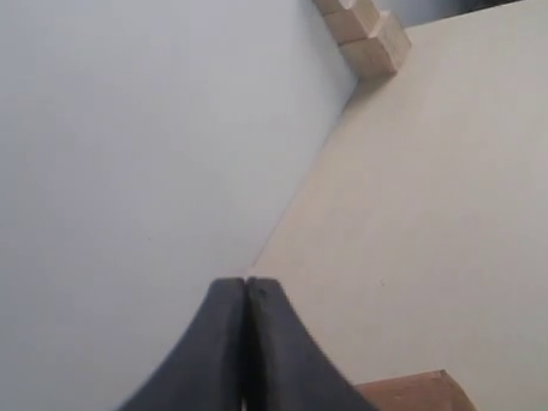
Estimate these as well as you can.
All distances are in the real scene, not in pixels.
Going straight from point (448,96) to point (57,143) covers 585 millimetres.
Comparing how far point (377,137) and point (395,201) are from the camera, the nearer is point (395,201).
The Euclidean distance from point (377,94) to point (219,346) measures 981 millimetres.
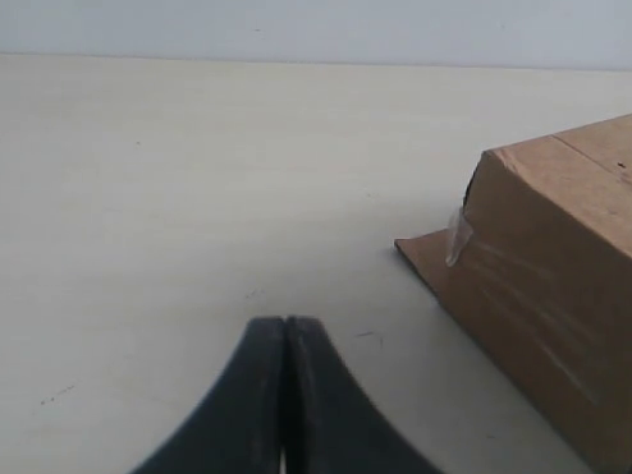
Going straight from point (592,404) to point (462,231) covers 100 millimetres.
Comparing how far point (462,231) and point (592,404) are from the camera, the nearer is point (592,404).
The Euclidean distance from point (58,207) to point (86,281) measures 81 millimetres.
